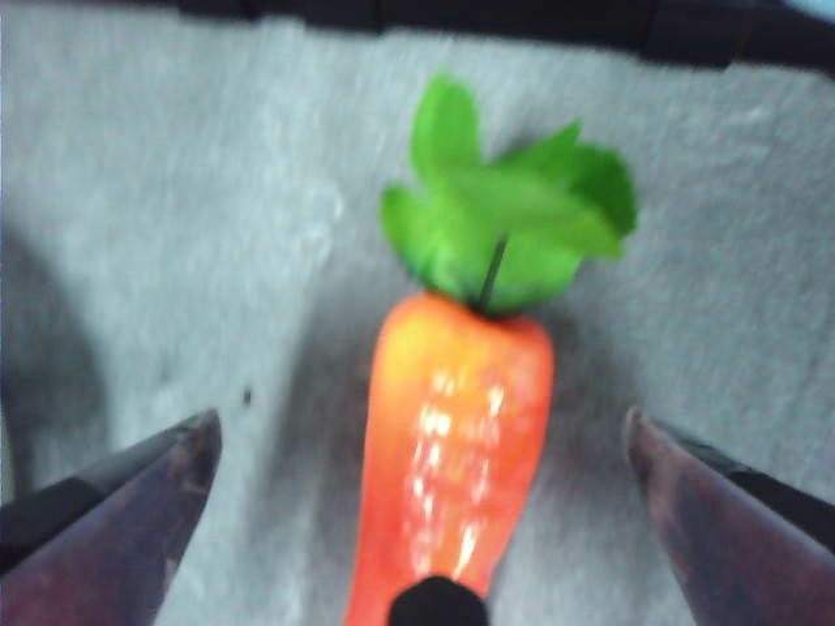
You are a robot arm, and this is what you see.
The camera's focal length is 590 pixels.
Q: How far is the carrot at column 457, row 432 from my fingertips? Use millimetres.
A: About 17 millimetres from the carrot at column 457, row 432.
